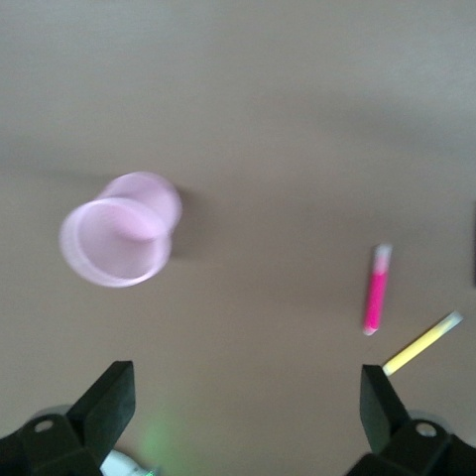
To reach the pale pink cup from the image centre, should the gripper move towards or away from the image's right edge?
away from
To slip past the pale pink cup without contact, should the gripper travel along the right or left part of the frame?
right
